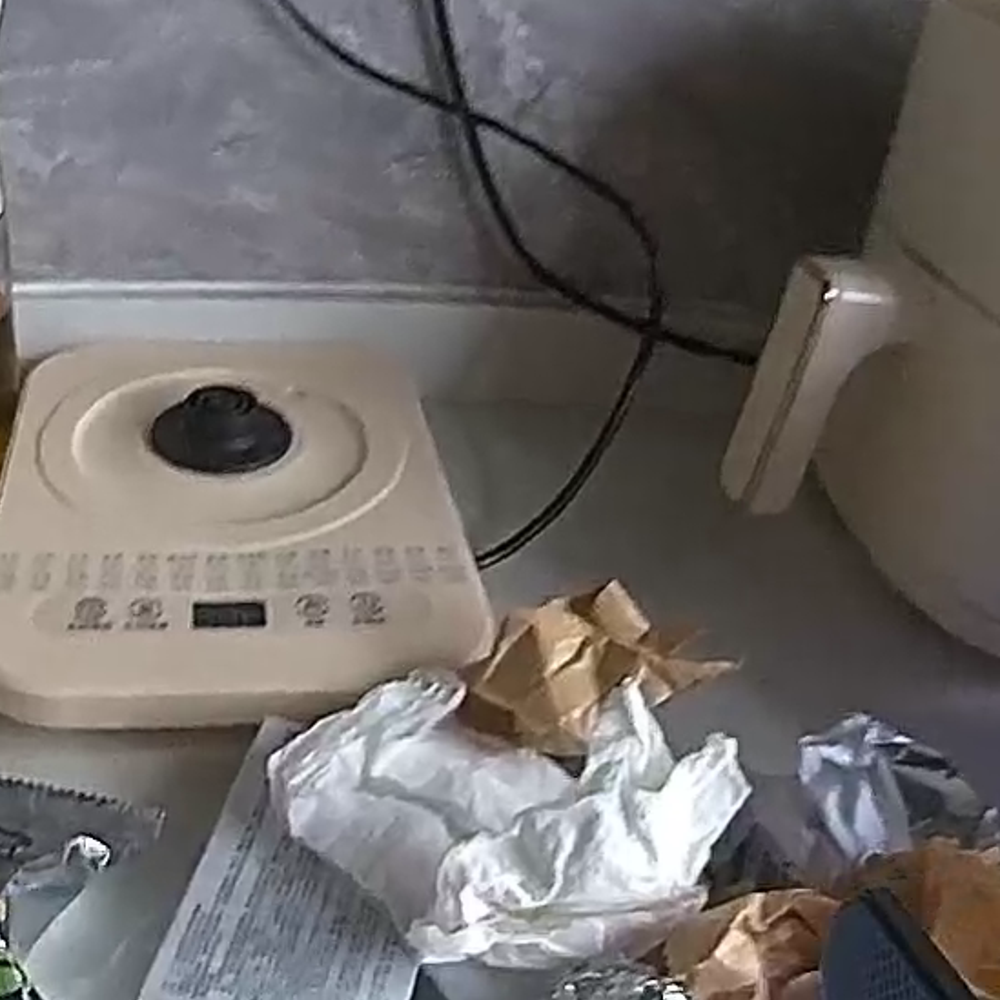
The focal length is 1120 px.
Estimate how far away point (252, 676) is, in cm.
34.0
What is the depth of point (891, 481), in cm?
43.2
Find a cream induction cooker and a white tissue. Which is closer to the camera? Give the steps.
Cream induction cooker: at (215, 532), depth ≈ 39.4 cm
White tissue: at (489, 853), depth ≈ 25.2 cm
Depths: 25.2 < 39.4
Closer: white tissue
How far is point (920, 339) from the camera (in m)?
0.401
